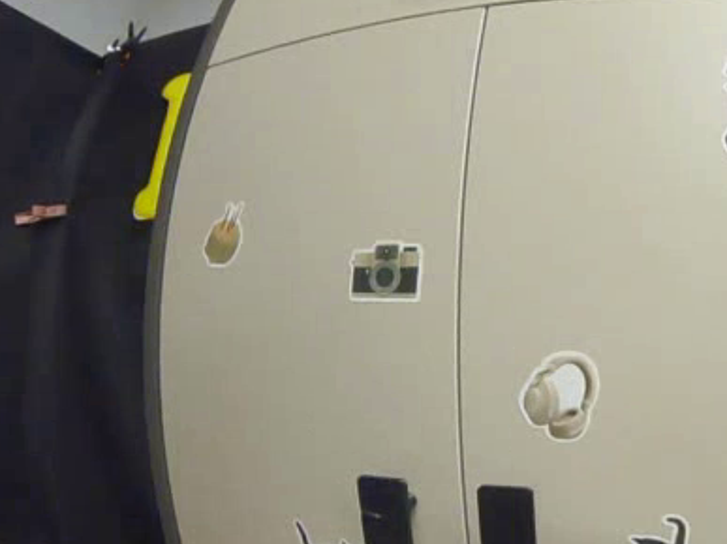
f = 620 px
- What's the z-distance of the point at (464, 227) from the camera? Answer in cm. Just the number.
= 35
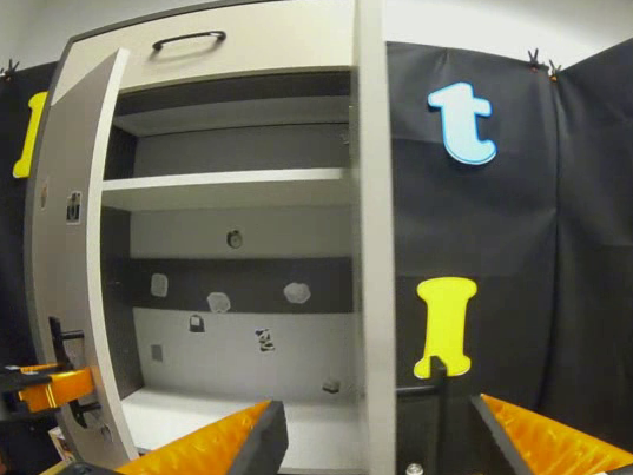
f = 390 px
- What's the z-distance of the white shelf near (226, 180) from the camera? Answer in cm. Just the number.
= 45
